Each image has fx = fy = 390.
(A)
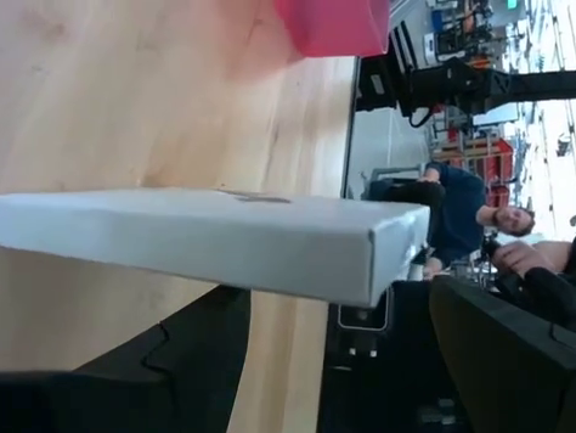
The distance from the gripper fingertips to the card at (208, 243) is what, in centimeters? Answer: 4.2 centimeters
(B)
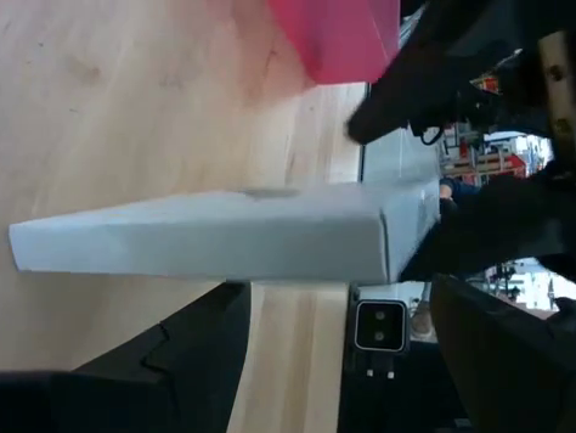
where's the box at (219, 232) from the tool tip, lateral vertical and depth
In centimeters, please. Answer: left: 2.9 centimeters, up: 2.5 centimeters, back: 1.8 centimeters
